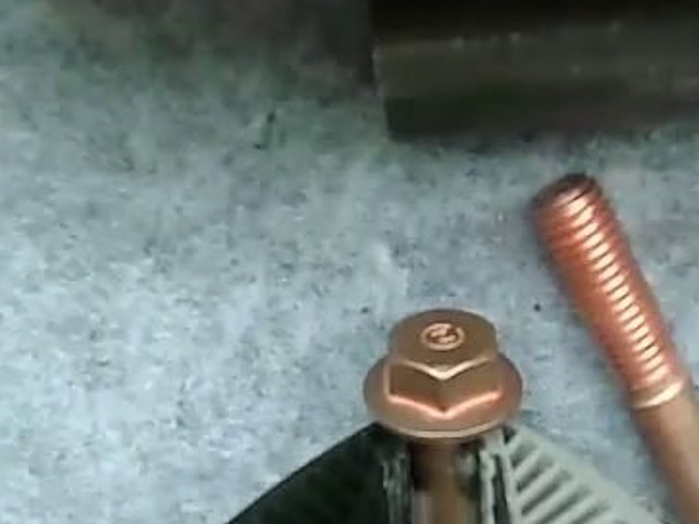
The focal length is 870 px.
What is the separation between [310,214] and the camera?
0.385 ft

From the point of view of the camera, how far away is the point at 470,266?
0.380ft

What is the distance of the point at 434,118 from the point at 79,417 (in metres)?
0.076

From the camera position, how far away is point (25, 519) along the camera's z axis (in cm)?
14.8

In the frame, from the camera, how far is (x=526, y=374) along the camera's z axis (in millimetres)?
121

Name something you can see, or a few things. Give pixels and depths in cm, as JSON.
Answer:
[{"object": "copper bolt", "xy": [445, 376], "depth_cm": 10.5}, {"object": "spare bolt", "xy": [676, 409], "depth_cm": 10.9}]

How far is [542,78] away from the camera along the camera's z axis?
0.298 ft

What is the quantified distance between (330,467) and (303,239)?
0.101 ft

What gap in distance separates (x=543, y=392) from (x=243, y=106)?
0.185 feet

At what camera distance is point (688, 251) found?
0.109 m

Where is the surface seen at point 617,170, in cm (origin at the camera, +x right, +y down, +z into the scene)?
(3.4, -1.2, 10.7)

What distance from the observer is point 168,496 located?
0.141 meters

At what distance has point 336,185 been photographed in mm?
115

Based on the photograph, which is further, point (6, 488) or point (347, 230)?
point (6, 488)

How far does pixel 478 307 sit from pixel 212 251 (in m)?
0.037

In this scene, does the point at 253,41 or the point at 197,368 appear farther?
the point at 197,368

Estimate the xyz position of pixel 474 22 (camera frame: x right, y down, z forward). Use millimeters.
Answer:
(13, -25, 91)

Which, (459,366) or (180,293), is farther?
(180,293)
